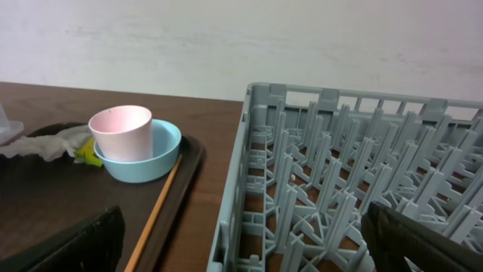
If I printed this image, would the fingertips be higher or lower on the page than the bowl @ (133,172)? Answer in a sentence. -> The fingertips are lower in the image.
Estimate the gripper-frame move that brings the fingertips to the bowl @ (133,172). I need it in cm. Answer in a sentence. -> Move the gripper 14.2 cm left, 10.9 cm down and 20.1 cm forward.
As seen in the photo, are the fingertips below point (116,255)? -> No.
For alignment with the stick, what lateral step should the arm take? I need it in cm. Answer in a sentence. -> It comes to 10.4 cm left.
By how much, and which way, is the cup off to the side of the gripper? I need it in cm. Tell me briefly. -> Roughly 17.2 cm left for the cup.
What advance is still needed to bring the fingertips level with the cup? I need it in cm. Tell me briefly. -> Close to 24.8 cm.
